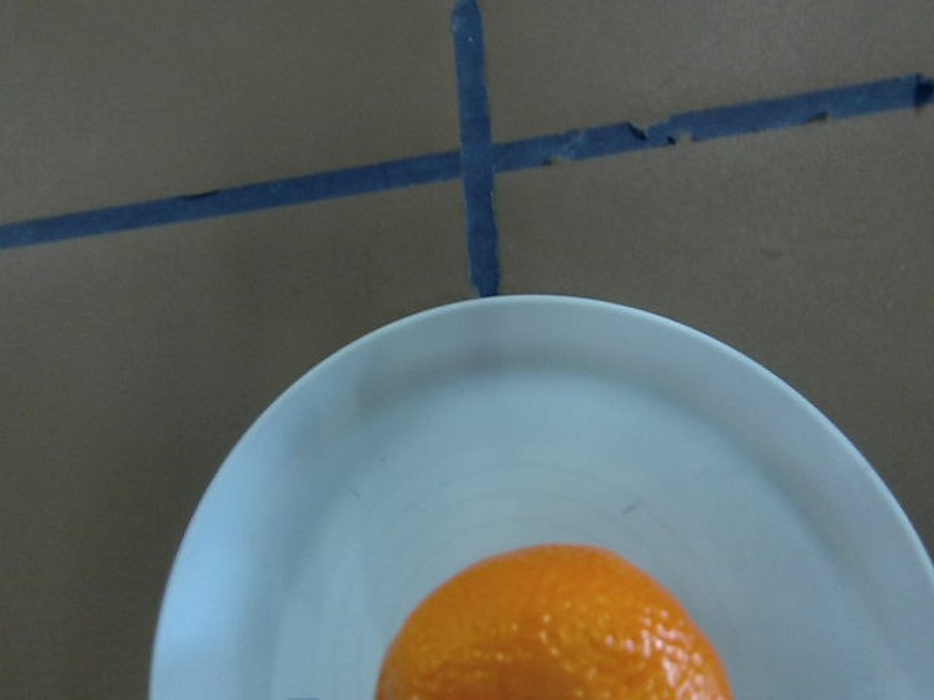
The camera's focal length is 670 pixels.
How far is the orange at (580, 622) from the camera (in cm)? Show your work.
Physical size: about 6.0 cm
Edges: (406, 622), (692, 622)
Size in the image = 692 - 406 = 286 px
Depth = focal length * physical size / size in the image = 670 * 6.0 / 286 = 14.1 cm
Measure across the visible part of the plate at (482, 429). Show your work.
Physical size: about 17.0 cm
Edges: (203, 498), (892, 498)
Size in the image = 892 - 203 = 689 px
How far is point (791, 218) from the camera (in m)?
0.188
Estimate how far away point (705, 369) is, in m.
0.168
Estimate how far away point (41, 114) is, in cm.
25.9
